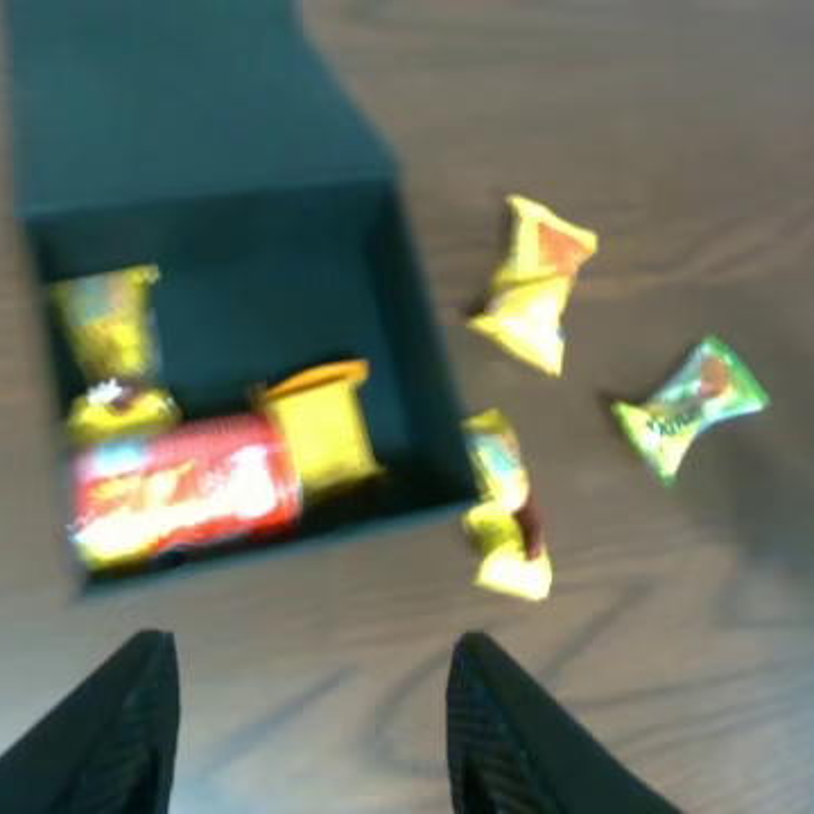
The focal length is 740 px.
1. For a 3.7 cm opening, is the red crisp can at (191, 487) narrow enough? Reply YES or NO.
NO.
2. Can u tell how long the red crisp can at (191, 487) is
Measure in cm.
9.9 cm.
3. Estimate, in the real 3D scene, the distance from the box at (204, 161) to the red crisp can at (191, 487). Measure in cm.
16.9 cm.
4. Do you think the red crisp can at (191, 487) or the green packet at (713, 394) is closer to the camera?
The red crisp can.
